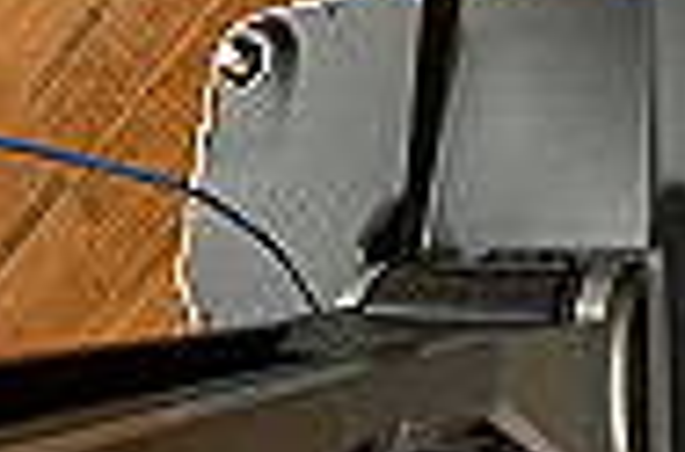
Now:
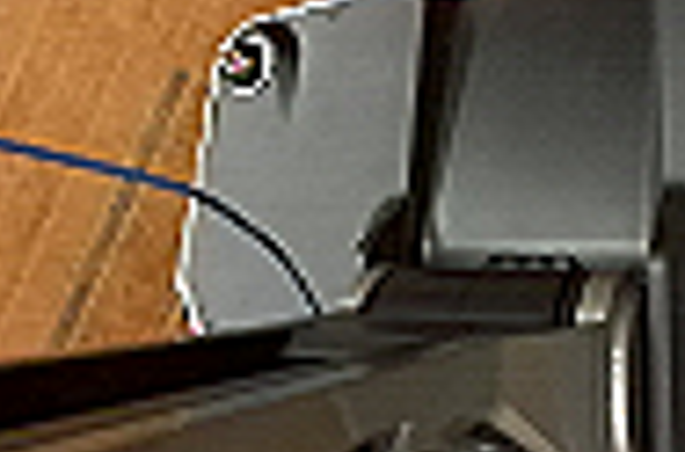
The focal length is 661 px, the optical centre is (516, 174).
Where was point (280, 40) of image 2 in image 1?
on the gripper
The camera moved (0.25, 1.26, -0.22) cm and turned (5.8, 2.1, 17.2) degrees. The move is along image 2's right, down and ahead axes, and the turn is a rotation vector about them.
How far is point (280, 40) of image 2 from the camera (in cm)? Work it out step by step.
Match in image 1: it moves with the camera, so can't triangulate
Depth by eye: about 57.0 cm
